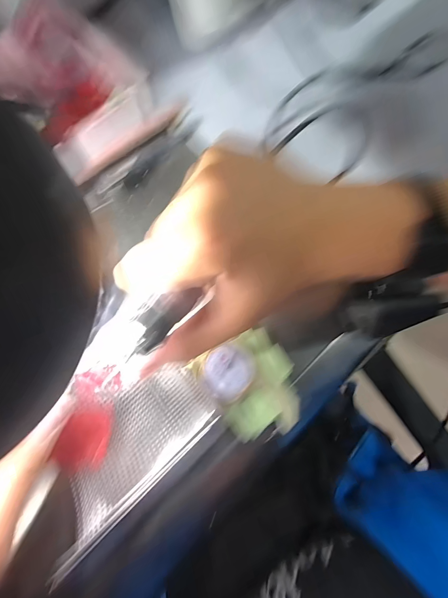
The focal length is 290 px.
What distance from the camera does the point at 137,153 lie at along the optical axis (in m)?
0.275

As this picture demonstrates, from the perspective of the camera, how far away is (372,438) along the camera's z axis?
34.2 cm

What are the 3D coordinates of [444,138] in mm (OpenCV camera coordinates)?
(240, -175, 319)

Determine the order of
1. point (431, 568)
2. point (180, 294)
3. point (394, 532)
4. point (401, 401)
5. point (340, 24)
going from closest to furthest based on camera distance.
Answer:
1. point (180, 294)
2. point (431, 568)
3. point (394, 532)
4. point (340, 24)
5. point (401, 401)

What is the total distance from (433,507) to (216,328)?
0.199 m

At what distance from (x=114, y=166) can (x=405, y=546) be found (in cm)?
36.0

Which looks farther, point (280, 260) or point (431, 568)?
point (431, 568)

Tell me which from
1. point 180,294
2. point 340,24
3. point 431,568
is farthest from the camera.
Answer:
point 340,24

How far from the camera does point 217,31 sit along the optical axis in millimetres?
296

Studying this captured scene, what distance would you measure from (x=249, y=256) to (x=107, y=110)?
0.218 m

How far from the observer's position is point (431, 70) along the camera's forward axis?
1.004ft

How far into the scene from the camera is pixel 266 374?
0.208 meters

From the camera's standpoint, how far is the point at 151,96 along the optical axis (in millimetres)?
269

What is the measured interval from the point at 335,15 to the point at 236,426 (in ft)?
1.442

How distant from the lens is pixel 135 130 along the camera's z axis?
26.9cm

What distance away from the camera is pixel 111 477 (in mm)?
180

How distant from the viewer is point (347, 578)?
207mm

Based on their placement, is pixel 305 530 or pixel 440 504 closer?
pixel 440 504

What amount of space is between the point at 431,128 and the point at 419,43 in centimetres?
8.7

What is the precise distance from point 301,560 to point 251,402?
0.494 feet

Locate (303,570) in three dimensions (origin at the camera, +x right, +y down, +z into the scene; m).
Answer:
(0.063, 0.215, 0.233)

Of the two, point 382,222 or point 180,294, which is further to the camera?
point 382,222

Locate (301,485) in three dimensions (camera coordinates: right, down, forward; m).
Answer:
(0.086, 0.205, 0.322)
